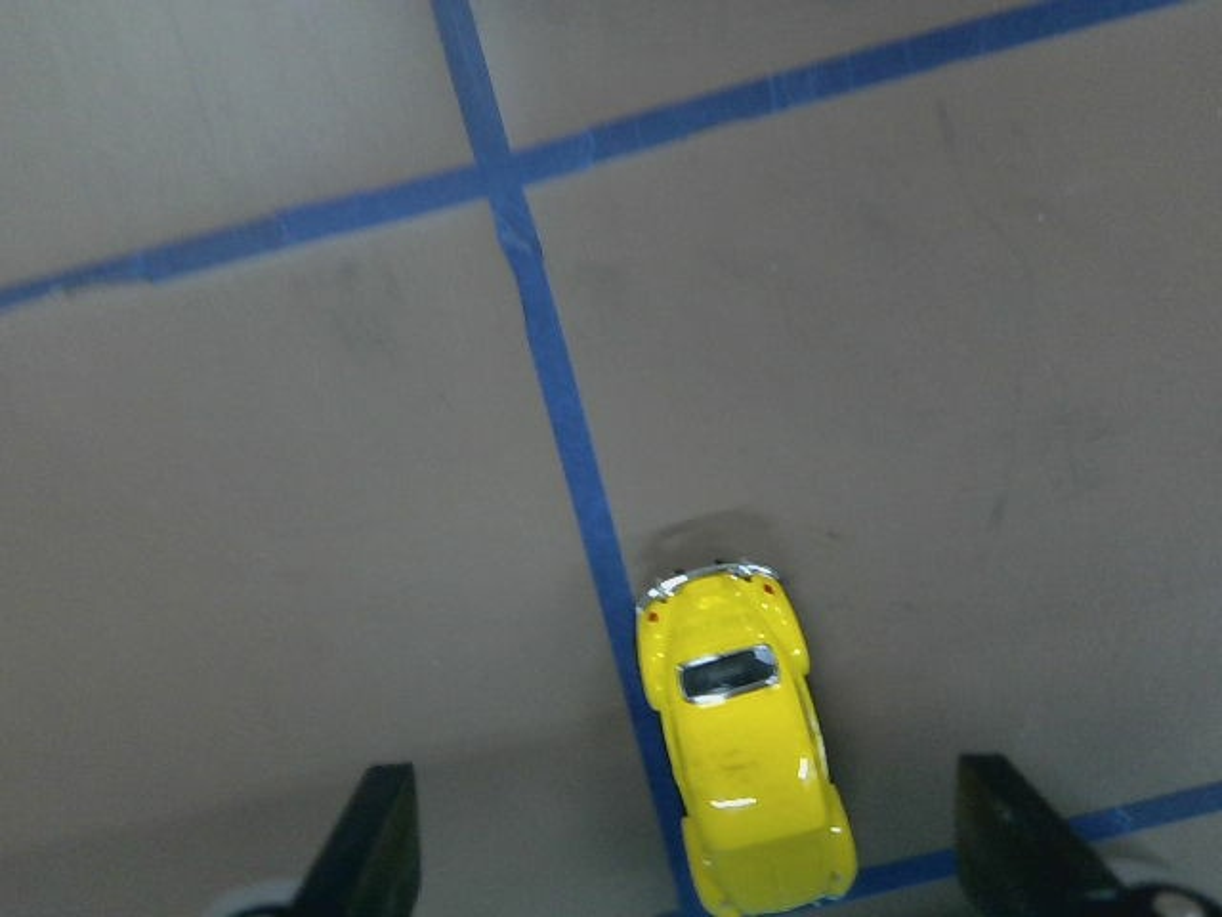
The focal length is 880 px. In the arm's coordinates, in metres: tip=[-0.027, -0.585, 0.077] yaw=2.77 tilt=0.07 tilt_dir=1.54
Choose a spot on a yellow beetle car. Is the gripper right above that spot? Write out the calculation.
Yellow beetle car: at (722, 660)
Spot straight below the gripper: (659, 657)
Error right in the image ≈ 0.016 m
Error up in the image ≈ 0.000 m
Image right, in the arm's axes = (cos(yaw), sin(yaw)) = (cos(2.77), sin(2.77)) = (-0.932, 0.363)
Image up, in the arm's axes = (-sin(yaw), cos(yaw)) = (-0.363, -0.932)
Move = error right * image right + error up * image up = 0.016 * (-0.932, 0.363) + 0.000 * (-0.363, -0.932) = (-0.015, 0.006) m
Goal = tip + move = (-0.027, -0.585) + (-0.015, 0.006) = (-0.042, -0.579) m
Length of the move = sqrt((-0.015)^2 + 0.006^2) = 0.016 m
Lined up (within 0.02 m)? 0.016 < 0.02, so yes
